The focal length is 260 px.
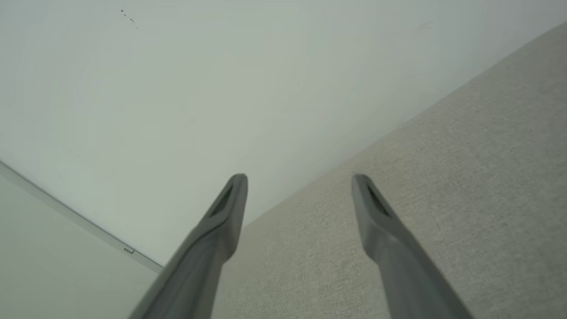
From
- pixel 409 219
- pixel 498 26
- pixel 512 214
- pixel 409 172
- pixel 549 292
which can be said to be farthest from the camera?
pixel 498 26

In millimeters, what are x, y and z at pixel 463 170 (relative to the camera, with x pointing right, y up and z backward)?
(186, -12, -257)

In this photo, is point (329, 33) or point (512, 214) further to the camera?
point (329, 33)

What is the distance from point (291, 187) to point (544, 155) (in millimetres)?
596

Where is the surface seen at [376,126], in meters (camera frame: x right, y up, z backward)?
(0.228, 0.082, -0.628)

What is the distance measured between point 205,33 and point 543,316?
67.4cm

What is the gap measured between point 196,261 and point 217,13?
2.003ft

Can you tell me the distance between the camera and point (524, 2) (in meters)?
0.457

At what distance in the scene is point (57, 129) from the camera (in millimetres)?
798

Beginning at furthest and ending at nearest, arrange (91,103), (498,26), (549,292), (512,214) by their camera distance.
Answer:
(91,103)
(498,26)
(512,214)
(549,292)

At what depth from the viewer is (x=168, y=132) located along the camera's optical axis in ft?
2.416

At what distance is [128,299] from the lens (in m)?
0.943

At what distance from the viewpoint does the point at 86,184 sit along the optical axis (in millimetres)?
897

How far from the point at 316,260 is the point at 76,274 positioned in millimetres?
971

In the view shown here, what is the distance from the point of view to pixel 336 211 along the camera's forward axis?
0.364 metres

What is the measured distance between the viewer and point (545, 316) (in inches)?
5.50

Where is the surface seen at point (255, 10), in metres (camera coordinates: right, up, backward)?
(-0.059, 0.311, -0.549)

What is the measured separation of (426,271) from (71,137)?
1.012 meters

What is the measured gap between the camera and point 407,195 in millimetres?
288

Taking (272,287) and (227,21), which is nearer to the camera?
(272,287)

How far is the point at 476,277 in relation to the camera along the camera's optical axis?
0.182 meters

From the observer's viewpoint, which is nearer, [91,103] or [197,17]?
[197,17]
